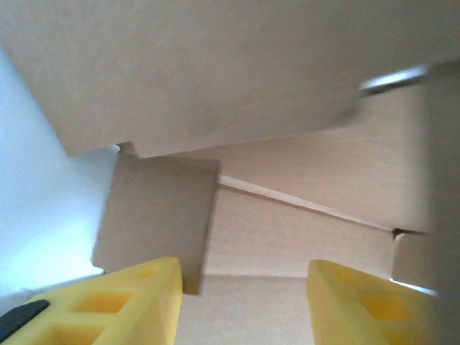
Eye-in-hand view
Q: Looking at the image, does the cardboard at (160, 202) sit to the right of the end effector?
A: nope
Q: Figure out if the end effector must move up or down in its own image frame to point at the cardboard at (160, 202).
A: up
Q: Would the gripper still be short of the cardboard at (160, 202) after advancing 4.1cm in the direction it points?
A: nope
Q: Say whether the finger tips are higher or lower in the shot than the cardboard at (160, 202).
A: lower
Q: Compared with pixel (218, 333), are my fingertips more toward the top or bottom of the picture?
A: top
